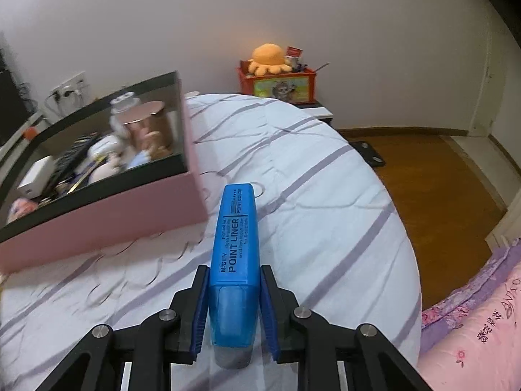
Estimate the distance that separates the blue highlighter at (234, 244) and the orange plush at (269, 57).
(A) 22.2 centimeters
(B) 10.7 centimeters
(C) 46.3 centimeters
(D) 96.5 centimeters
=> (D) 96.5 centimeters
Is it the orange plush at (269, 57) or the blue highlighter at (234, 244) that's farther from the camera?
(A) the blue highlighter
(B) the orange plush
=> (B) the orange plush
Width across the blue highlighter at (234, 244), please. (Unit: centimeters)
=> 2.4 centimeters
